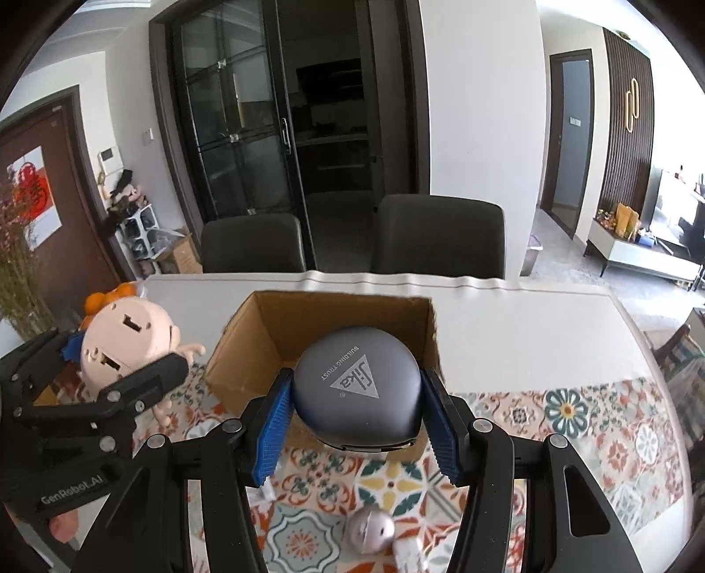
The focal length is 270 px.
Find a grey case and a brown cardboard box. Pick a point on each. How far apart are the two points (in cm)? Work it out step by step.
Grey case: at (356, 381), depth ≈ 9.9 cm
Brown cardboard box: at (275, 325), depth ≈ 37.5 cm
Offset in the image plane ≈ 11.5 cm
Depth offset = 37.5 − 9.9 = 27.6 cm
Distance = √(offset in the image plane² + depth offset²) = √(11.5² + 27.6²) = 29.9 cm
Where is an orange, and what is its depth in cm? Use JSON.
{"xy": [126, 289], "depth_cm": 55.6}
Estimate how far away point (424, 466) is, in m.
0.293
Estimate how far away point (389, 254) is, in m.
0.763
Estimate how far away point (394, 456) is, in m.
0.274
